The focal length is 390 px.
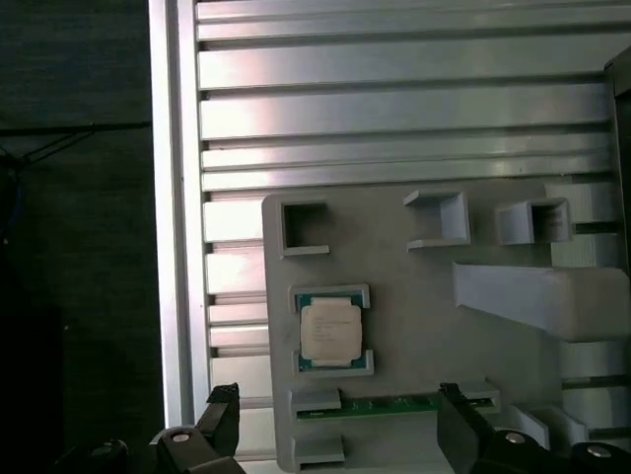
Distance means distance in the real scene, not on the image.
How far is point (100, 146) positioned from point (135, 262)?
36.4 centimetres

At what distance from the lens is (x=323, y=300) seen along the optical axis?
27.9 centimetres

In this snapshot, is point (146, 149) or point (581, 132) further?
point (146, 149)

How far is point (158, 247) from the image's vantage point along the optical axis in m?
0.30

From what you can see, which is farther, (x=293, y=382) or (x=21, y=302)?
(x=21, y=302)

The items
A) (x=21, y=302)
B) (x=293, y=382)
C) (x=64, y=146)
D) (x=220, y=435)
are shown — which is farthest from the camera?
(x=21, y=302)

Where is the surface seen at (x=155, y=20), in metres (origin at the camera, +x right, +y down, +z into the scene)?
(-0.126, -0.175, 0.308)

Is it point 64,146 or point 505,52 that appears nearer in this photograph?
point 505,52

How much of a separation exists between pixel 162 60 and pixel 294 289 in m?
0.21

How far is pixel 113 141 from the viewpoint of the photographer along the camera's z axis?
116.2 centimetres

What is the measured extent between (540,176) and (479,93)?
0.08 m

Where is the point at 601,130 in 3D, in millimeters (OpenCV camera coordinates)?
(229, -87, 307)

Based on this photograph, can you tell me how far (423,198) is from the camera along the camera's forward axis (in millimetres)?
270

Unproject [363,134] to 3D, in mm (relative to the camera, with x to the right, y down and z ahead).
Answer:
(39, -83, 306)

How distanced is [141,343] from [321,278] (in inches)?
39.85

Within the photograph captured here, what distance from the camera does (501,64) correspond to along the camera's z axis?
307 mm

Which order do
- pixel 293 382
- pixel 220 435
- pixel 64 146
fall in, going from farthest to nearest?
pixel 64 146 → pixel 293 382 → pixel 220 435

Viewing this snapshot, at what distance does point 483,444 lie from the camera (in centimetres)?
10.5

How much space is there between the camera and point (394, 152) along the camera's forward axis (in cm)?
30.5

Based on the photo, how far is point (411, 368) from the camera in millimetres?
292

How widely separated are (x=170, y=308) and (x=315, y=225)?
129 mm

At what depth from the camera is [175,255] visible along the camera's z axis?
30.0 cm

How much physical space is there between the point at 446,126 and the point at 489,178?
0.05 metres
